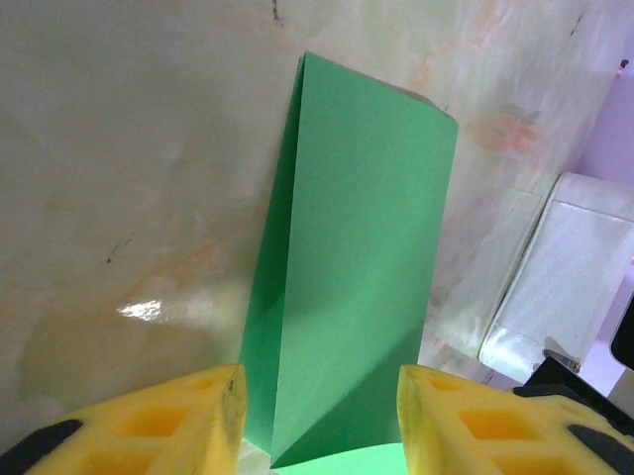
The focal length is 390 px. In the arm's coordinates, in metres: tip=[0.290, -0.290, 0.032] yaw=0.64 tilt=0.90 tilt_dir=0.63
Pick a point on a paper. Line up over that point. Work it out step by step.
Paper: at (347, 278)
Where the gripper would land: (302, 346)
Offset right in the picture ≈ 0.019 m
Offset up in the picture ≈ 0.009 m
Picture right, in the arm's axes = (cos(yaw), sin(yaw)) = (cos(0.64), sin(0.64)) = (0.802, 0.597)
Picture up, in the arm's axes = (-sin(yaw), cos(yaw)) = (-0.597, 0.802)
Move = offset right × picture right + offset up × picture up = 0.019 × (0.802, 0.597) + 0.009 × (-0.597, 0.802) = (0.010, 0.019) m
Goal = tip + move = (0.290, -0.290) + (0.010, 0.019) = (0.300, -0.271) m
Length of the move = √(0.010² + 0.019²) = 0.021 m
Lined up before the move (within 0.02 m)? 0.021 ≥ 0.02, so no
